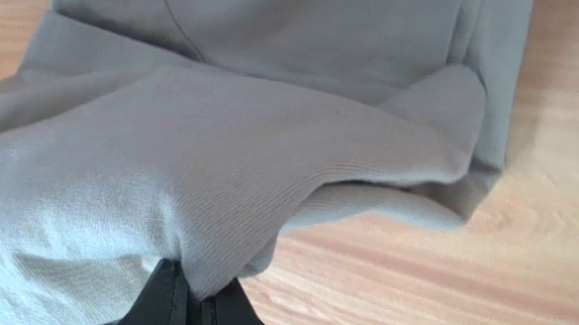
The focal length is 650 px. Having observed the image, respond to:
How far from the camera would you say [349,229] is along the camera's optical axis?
32.7 cm

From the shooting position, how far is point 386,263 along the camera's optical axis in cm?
32.6

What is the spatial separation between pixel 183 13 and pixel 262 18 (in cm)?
3.8

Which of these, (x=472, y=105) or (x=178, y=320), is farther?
(x=472, y=105)

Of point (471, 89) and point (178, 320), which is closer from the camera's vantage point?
point (178, 320)

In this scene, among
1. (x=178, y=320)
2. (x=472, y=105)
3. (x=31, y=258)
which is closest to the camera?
(x=178, y=320)

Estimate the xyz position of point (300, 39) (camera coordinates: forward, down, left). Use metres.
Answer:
(0.268, -0.049, -0.003)

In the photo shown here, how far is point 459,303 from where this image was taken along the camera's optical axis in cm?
31.8

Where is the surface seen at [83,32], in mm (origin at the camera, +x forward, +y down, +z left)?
(293, -60, 95)

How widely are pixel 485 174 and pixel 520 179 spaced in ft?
0.053

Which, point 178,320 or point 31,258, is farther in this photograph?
point 31,258

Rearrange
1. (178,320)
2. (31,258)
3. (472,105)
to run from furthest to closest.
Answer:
1. (472,105)
2. (31,258)
3. (178,320)

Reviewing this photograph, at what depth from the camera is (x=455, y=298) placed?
31.7 centimetres

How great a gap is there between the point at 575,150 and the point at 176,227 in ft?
0.594

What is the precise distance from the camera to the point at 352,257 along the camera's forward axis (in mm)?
335

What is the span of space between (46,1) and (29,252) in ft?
0.749

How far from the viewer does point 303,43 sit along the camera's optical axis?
269mm

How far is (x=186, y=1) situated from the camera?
11.05 inches

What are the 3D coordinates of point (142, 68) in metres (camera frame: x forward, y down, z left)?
(0.277, -0.041, 0.063)

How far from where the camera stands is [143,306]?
0.111 meters

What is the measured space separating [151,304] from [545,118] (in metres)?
0.188

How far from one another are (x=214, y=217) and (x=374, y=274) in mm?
221

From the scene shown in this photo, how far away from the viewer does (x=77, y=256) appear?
0.484ft
